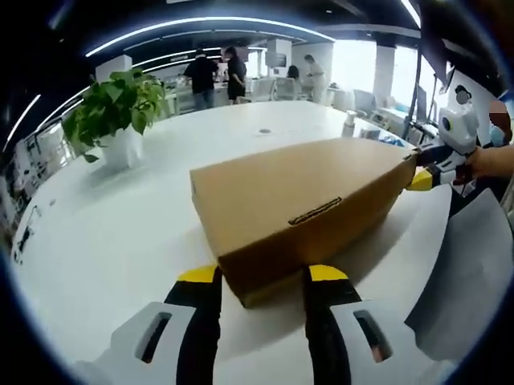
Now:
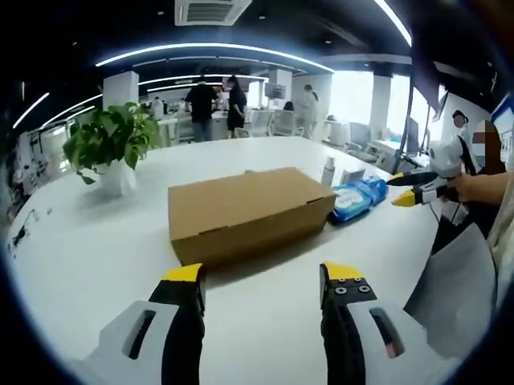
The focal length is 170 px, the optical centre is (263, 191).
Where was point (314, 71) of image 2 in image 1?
[314, 40]
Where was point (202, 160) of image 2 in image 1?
[212, 124]
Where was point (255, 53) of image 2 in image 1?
[252, 24]
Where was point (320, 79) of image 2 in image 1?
[321, 48]
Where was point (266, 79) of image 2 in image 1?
[264, 49]
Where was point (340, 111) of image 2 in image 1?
[343, 80]
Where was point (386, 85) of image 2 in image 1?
[390, 55]
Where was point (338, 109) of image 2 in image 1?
[341, 77]
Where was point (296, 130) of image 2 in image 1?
[299, 96]
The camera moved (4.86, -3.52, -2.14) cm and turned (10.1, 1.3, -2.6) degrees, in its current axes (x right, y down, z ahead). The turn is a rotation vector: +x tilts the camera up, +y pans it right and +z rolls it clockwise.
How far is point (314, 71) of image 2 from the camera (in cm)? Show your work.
Same point in image 1: (314, 40)
Lens distortion: too large to triangulate
Depth by eye ≈ 480.2 cm
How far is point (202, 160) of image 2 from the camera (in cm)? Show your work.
Same point in image 1: (212, 124)
Lens distortion: too large to triangulate
Depth by eye ≈ 72.0 cm
